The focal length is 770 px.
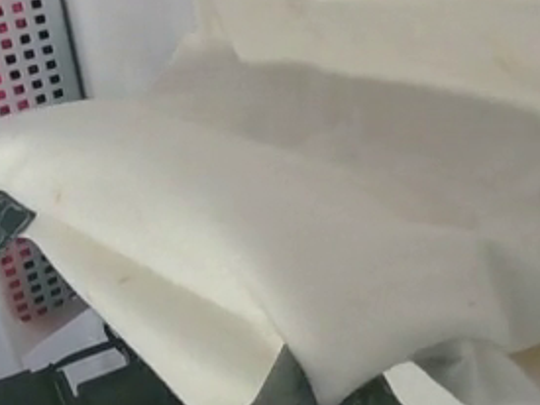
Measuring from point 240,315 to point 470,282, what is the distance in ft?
0.192

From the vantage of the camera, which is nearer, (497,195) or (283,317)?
(283,317)

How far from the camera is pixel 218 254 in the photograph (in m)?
0.167

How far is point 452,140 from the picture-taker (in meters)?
0.200

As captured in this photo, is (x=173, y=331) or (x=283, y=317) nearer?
(x=283, y=317)

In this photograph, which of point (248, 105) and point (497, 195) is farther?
point (248, 105)

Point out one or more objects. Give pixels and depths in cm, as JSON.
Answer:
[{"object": "cloth", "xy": [434, 175], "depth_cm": 19.7}]

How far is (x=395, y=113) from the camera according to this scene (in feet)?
0.726

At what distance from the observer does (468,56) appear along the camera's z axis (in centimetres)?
19.8

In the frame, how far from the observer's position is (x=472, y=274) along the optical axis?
0.440ft

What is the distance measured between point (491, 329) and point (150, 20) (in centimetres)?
32.5

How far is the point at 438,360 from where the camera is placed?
4.79 inches

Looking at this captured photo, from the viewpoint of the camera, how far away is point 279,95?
0.271m

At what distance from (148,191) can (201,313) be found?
0.037m

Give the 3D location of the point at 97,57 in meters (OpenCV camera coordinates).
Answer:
(-0.113, -0.095, 0.529)

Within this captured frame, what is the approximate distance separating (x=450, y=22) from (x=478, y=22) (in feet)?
0.033

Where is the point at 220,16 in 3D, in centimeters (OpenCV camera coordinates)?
(-1.8, -7.1, 30.5)

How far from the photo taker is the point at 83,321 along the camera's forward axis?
2.098 ft
